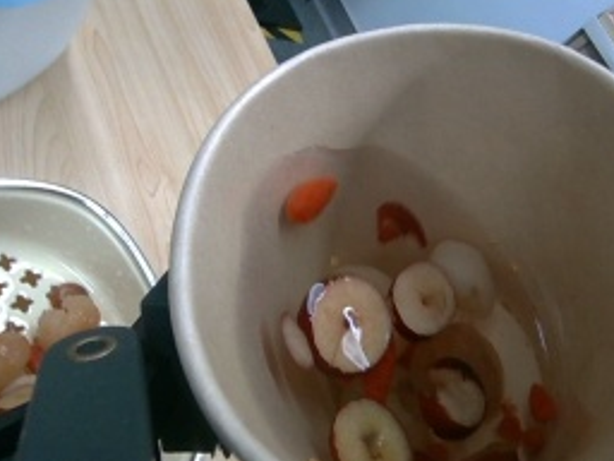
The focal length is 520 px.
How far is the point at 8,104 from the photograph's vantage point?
14.58 inches

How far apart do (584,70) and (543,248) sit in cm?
4.3

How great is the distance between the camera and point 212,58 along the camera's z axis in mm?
505

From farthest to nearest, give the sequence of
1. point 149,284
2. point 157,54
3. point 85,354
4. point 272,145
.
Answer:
point 157,54 → point 149,284 → point 272,145 → point 85,354

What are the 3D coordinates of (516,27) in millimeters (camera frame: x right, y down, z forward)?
(571, -553, 1334)

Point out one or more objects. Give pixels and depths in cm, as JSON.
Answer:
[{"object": "cup", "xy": [543, 138], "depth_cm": 9.4}]

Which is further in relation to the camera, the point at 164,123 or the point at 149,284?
the point at 164,123

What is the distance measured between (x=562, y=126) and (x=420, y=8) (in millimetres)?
1628

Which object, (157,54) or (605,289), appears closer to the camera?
(605,289)

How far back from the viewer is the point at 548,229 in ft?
0.348

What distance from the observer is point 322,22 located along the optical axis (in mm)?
1782

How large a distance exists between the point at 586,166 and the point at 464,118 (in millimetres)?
27

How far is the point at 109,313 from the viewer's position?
0.762 feet

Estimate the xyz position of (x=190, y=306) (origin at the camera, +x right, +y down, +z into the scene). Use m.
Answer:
(-0.015, 0.010, 0.070)

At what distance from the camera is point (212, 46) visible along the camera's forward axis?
20.16 inches

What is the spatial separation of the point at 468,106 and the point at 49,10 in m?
0.293

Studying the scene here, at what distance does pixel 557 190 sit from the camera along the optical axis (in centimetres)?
9.8

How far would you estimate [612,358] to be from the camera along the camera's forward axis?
0.083 metres
